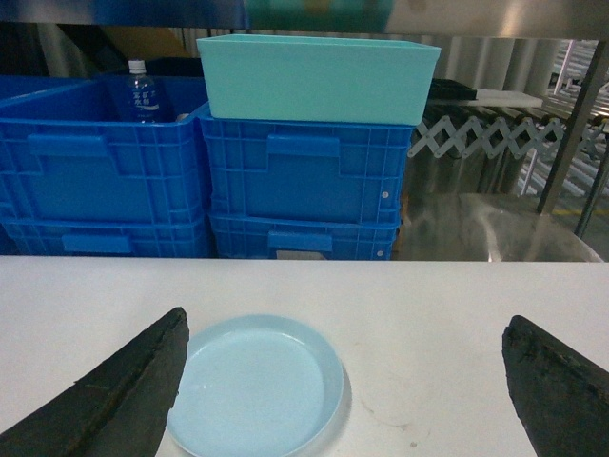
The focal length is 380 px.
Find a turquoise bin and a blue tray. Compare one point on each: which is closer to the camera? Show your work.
Turquoise bin: at (319, 77), depth ~ 50.1 cm
Blue tray: at (258, 386), depth ~ 39.0 cm
Compare the depths: 39.0 < 50.1
Answer: blue tray
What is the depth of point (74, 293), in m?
0.514
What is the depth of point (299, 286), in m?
0.543
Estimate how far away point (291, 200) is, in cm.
59.7
